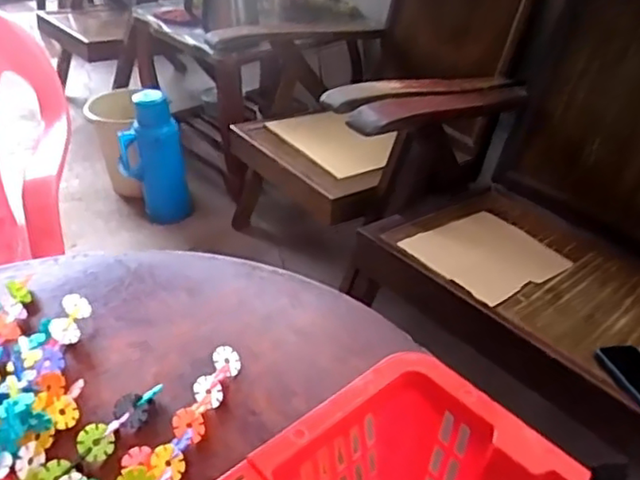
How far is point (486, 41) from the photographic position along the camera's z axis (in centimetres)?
136.0

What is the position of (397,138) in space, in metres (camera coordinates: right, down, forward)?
(0.159, -0.208, 1.265)

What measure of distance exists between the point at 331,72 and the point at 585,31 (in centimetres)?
87.6

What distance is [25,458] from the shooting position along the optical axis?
1.741ft

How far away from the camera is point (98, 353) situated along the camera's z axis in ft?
2.178

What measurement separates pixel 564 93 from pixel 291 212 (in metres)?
0.807

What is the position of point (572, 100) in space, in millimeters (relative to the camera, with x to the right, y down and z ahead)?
(514, -284, 1232)

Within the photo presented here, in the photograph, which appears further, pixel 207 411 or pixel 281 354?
pixel 281 354

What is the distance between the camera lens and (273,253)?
1.579 meters

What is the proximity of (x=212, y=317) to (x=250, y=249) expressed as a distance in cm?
93.0

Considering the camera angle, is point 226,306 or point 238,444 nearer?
point 238,444

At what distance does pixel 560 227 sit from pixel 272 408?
2.883 feet

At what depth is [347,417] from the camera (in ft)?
1.341

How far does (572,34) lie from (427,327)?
64.0 cm

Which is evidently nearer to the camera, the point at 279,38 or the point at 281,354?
the point at 281,354

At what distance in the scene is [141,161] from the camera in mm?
1603

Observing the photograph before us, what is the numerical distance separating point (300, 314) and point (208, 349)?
11.0cm

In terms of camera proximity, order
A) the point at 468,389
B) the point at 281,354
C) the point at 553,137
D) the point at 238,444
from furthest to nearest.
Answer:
1. the point at 553,137
2. the point at 281,354
3. the point at 238,444
4. the point at 468,389

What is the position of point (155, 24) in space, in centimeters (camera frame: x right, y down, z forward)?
(-44.3, -58.3, 170.4)

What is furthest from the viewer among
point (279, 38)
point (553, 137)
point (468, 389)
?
point (279, 38)

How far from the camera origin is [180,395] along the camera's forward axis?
0.616 m

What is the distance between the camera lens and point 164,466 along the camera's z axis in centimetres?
53.6

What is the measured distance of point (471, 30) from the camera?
1367 mm
